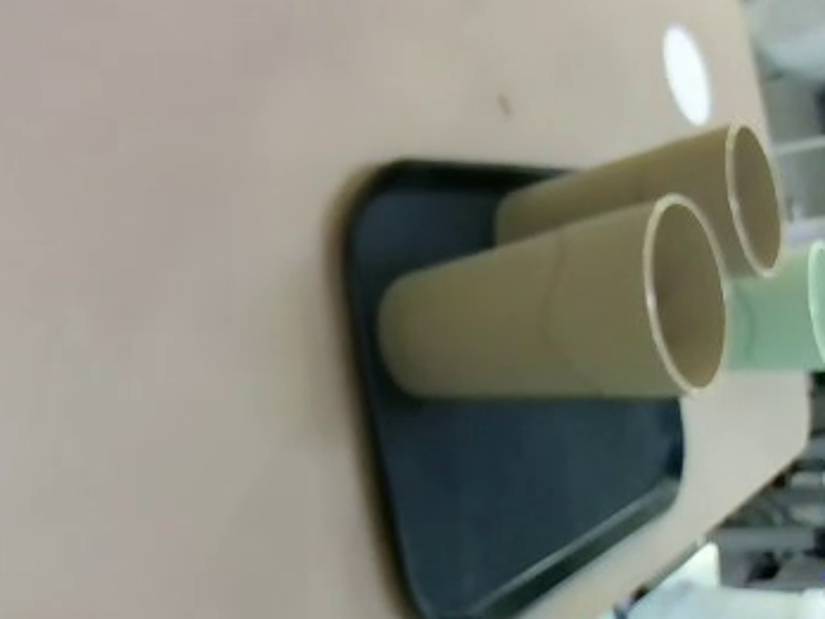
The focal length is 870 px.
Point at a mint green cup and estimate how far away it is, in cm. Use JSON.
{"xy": [790, 321], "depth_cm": 52.9}
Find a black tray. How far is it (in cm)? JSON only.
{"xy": [506, 494], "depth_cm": 50.8}
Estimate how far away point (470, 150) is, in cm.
51.1
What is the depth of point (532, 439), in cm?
53.3
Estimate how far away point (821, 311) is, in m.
0.587
